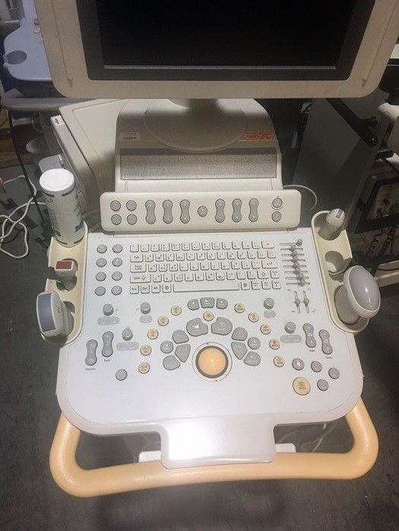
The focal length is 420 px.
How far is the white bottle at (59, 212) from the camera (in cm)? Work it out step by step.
Opposite edges: (53, 168), (74, 245)
Actual size ≈ 12.6 cm
Size in pixels = sqrt((74 - 53)^2 + (245 - 168)^2) = 80 px
Depth = focal length * actual size / size in pixels = 420 * 12.6 / 80 = 66.2 cm
